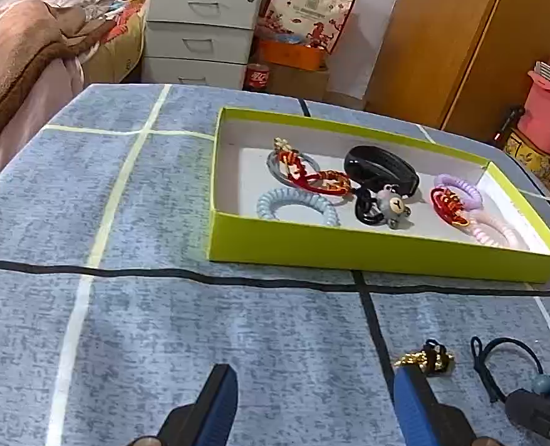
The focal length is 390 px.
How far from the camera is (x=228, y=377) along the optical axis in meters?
0.11

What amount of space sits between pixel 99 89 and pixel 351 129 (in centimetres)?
27.8

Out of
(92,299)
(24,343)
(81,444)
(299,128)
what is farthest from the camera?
(299,128)

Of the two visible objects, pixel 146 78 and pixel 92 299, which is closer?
pixel 92 299

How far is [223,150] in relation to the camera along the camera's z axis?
0.32 meters

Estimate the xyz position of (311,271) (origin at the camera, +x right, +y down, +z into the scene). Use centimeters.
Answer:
(2.1, 2.9, 22.4)

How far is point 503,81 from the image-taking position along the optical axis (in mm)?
988

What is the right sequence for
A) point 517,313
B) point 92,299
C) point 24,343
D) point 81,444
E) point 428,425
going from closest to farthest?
1. point 428,425
2. point 81,444
3. point 24,343
4. point 92,299
5. point 517,313

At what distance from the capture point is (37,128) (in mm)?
563

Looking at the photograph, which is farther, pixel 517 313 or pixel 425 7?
pixel 425 7

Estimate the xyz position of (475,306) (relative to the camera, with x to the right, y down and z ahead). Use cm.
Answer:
(13.3, 5.3, 22.7)

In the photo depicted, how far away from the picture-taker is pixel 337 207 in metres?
0.28

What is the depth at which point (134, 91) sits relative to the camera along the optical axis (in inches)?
15.48

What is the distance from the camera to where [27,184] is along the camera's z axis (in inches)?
9.38

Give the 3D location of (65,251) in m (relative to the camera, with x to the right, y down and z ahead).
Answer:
(-0.122, 0.013, 0.199)

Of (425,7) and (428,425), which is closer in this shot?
(428,425)

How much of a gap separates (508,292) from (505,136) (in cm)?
105.2

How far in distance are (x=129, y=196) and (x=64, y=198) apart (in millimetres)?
47

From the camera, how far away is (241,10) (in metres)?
1.17

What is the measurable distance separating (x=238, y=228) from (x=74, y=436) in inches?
5.11

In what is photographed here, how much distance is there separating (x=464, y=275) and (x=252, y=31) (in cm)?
124.1

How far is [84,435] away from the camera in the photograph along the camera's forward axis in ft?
0.41
